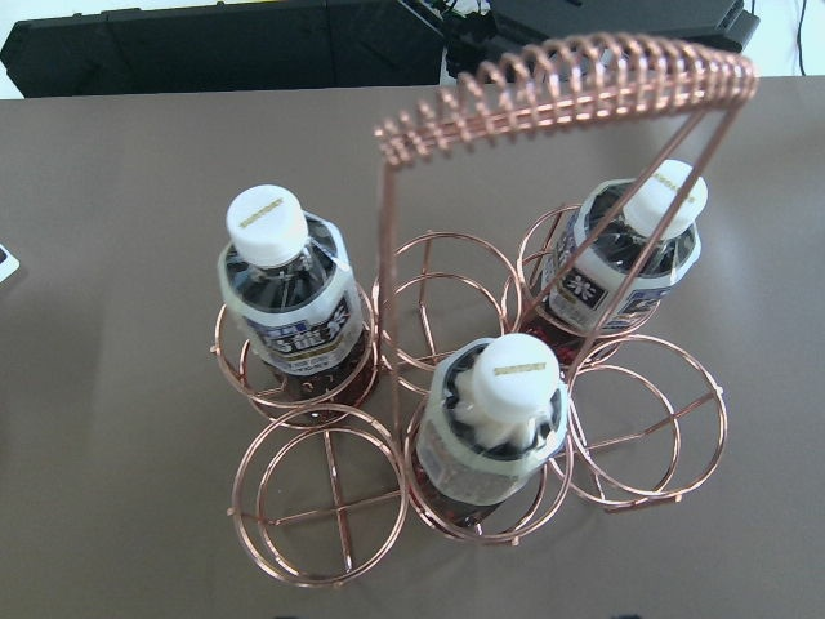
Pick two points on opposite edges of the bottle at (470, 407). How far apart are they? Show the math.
Real size ≈ 5.9 cm
Edge pixels: (434, 371), (534, 471)
Size in the image = √((534 - 434)² + (471 - 371)²) = 141 px
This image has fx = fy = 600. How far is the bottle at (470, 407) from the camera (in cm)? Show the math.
Distance from the camera = focal length × real size / size in the image = 600 × 5.9 / 141 = 25.1 cm
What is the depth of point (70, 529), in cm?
39.5
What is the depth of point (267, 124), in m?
0.52
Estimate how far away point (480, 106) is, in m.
0.14
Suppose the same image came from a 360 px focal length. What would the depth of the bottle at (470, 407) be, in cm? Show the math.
Distance from the camera = focal length × real size / size in the image = 360 × 5.9 / 141 = 15.1 cm
